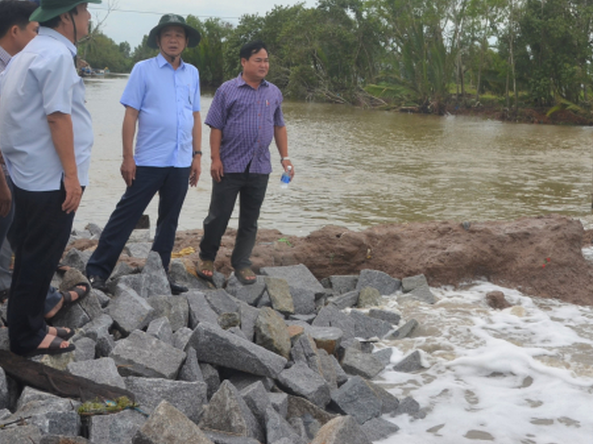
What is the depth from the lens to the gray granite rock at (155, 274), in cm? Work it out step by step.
Edges: (150, 250), (157, 296)
True span across the view: about 29.5 cm
Span in pixels = sqrt((157 - 150)^2 + (296 - 250)^2) = 47 px
Focal length: about 650 px
Depth = focal length * true span / span in pixels = 650 * 29.5 / 47 = 408.0 cm
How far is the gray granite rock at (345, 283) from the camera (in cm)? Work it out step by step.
Edges: (329, 280), (358, 280)
True span across the view: about 25.1 cm
Span in pixels = 358 - 329 = 29 px
Depth = focal length * true span / span in pixels = 650 * 25.1 / 29 = 562.6 cm
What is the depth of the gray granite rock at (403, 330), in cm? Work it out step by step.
Edges: (387, 339), (416, 320)
True span across the view: about 24.9 cm
Span in pixels = sqrt((416 - 387)^2 + (339 - 320)^2) = 35 px
Depth = focal length * true span / span in pixels = 650 * 24.9 / 35 = 462.4 cm
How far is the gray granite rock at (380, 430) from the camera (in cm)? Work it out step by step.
Edges: (368, 439), (395, 424)
True span across the view: about 15.8 cm
Span in pixels = sqrt((395 - 368)^2 + (439 - 424)^2) = 31 px
Depth = focal length * true span / span in pixels = 650 * 15.8 / 31 = 331.3 cm
